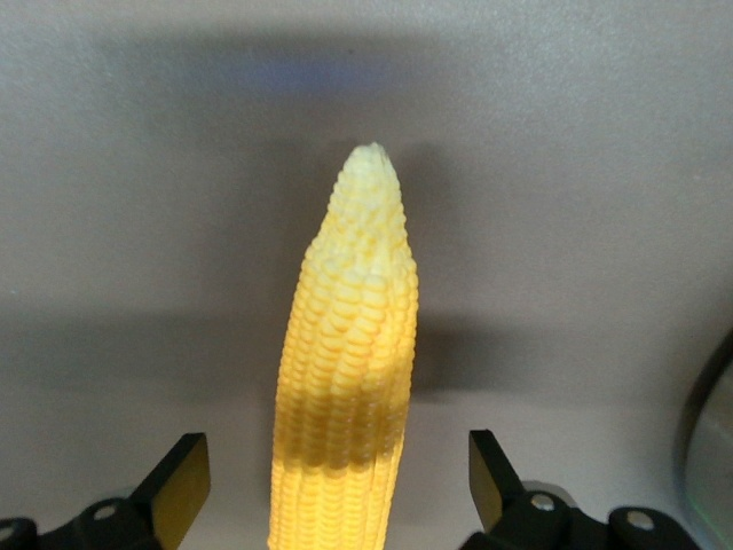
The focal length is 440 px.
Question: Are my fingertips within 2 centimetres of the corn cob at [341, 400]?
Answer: no

